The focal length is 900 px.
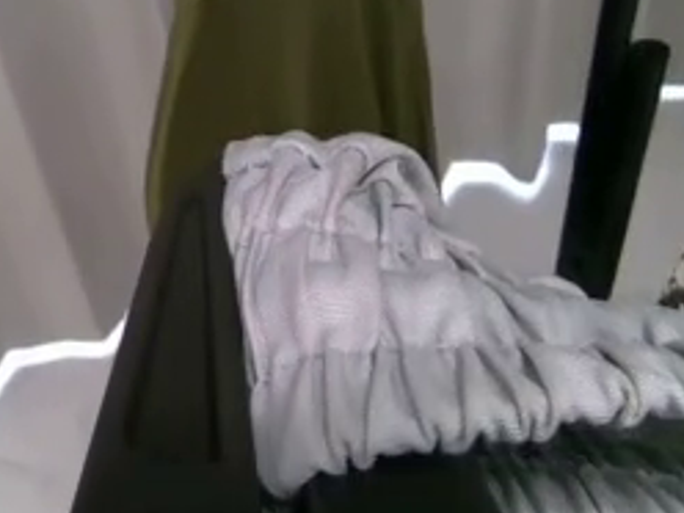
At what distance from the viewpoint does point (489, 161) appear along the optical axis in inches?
63.48

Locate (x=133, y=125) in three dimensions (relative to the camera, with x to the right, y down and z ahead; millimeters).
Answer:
(-284, -178, 1187)

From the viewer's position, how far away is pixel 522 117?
155.2 cm

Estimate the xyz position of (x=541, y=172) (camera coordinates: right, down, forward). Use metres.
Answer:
(0.330, -0.147, 1.633)

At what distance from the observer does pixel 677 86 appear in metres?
1.738

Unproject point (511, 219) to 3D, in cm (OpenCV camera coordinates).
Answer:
(26.8, -6.4, 156.9)

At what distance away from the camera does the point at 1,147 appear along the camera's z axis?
3.622 feet

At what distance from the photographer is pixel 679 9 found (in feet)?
5.215

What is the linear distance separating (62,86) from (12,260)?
0.283m

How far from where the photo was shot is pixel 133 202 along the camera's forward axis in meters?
1.254

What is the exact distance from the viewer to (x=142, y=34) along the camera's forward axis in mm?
1104

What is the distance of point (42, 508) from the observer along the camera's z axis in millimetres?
1187

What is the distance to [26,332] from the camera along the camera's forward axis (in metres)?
1.324
